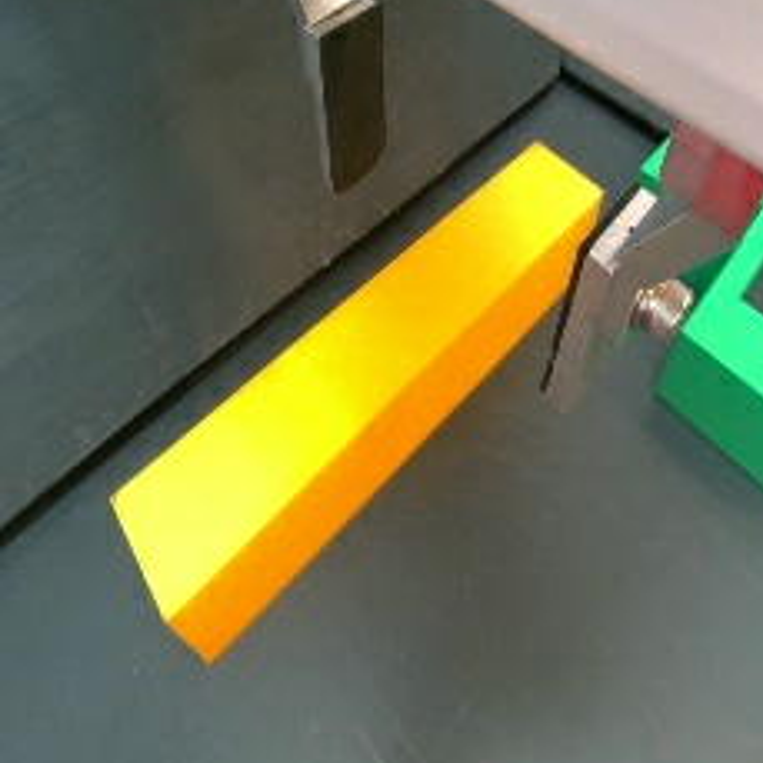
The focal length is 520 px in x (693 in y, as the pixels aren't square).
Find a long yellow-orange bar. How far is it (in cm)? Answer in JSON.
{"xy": [238, 508], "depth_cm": 15.3}
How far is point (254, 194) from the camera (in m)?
0.222
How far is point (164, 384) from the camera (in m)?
0.206
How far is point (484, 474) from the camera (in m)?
0.199
